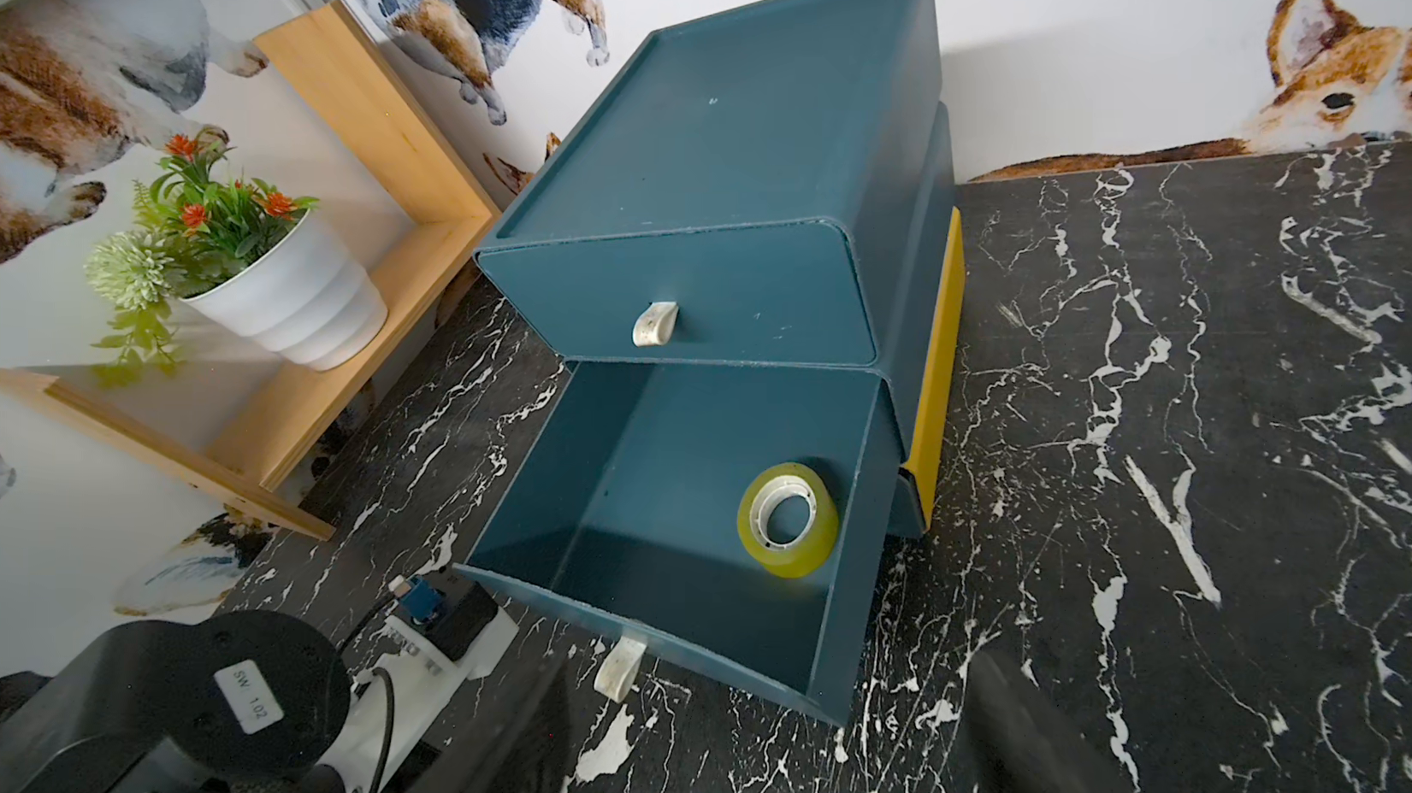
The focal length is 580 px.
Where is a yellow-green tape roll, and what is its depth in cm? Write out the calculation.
Location: (786, 483)
Endpoints: (743, 544), (831, 500)
Apparent size = √((831 - 743)² + (544 - 500)²) = 98 px
True size ≈ 4.7 cm
Depth = focal length · true size / apparent size = 580 · 4.7 / 98 = 27.8 cm
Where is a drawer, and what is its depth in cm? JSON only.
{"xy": [609, 539], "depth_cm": 32.9}
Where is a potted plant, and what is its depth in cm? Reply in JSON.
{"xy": [227, 248], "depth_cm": 51.7}
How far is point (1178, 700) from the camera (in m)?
0.262
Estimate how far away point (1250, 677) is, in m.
0.258
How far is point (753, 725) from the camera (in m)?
0.316
